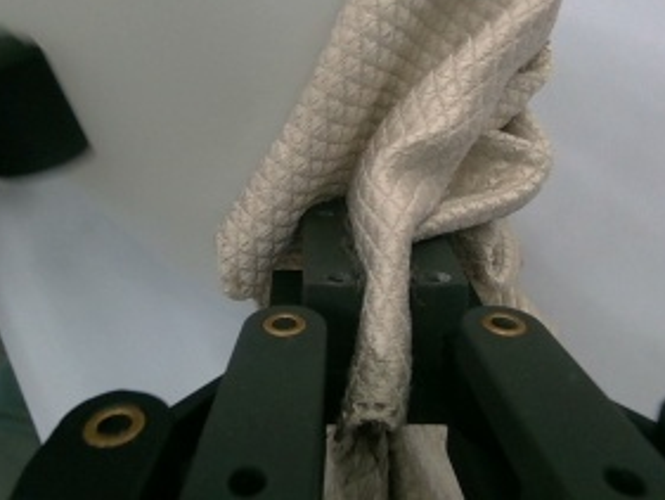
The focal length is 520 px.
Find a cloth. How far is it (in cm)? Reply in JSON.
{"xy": [415, 138], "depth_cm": 8.3}
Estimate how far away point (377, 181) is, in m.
0.086
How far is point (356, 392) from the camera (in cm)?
7.6
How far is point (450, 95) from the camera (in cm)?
8.2
